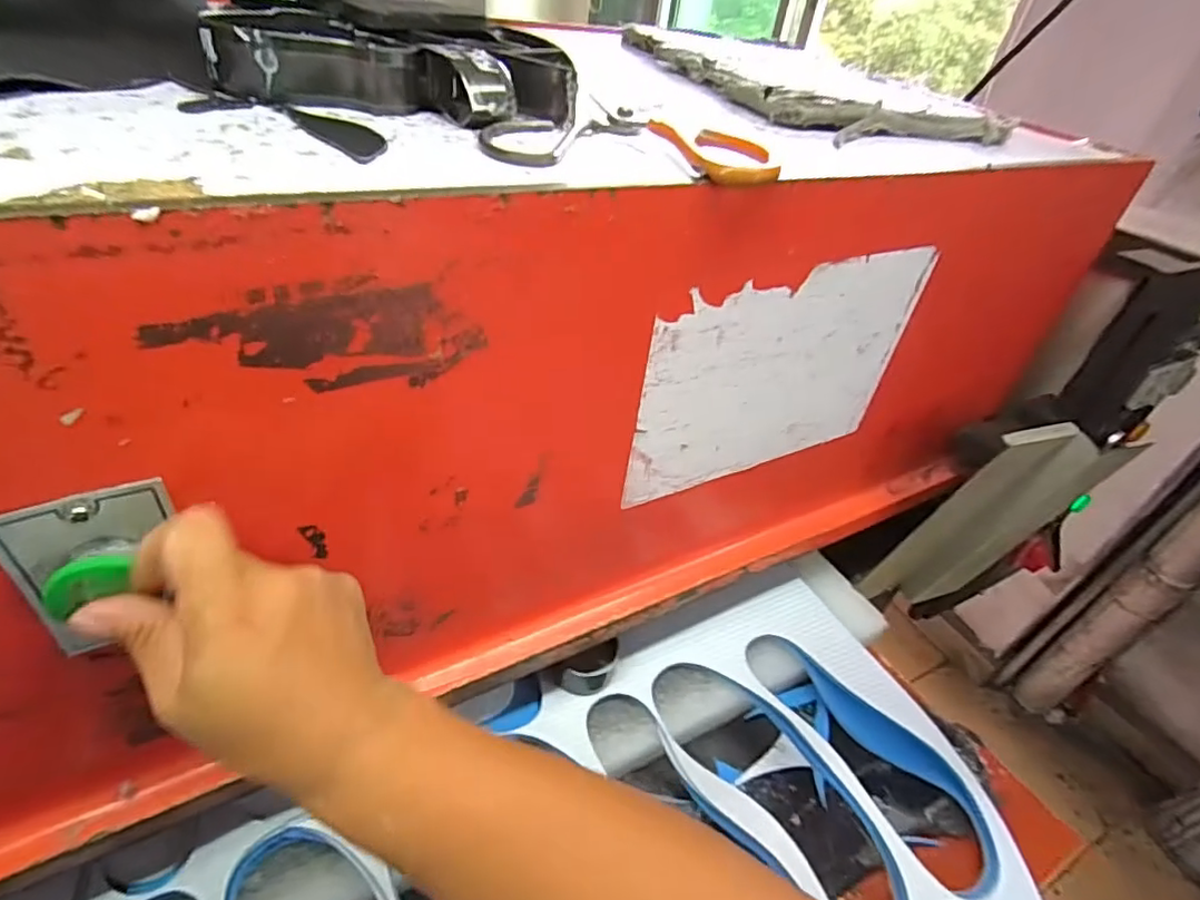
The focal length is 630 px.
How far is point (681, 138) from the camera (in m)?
0.351
